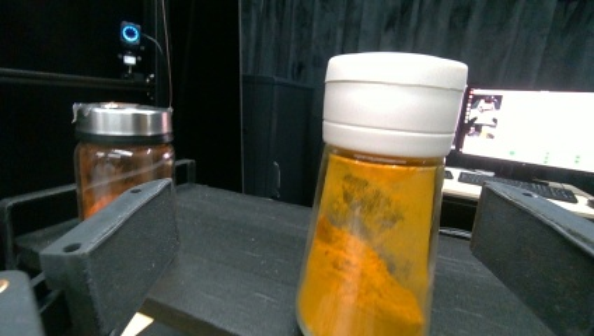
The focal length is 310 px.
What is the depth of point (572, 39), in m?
1.65
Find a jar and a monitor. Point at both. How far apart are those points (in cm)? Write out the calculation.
Jar: pixel (125, 154), depth: about 17.2 cm
Monitor: pixel (524, 128), depth: about 161.4 cm
Offset across the image: about 133.1 cm
Depth offset = 161.4 - 17.2 = 144.2 cm
Straight-line distance = sqrt(offset across the image^2 + depth offset^2) = sqrt(133.1^2 + 144.2^2) = 196.2 cm
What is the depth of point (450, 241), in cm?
26.7
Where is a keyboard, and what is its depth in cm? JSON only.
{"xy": [558, 193], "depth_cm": 141.1}
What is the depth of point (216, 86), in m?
1.35
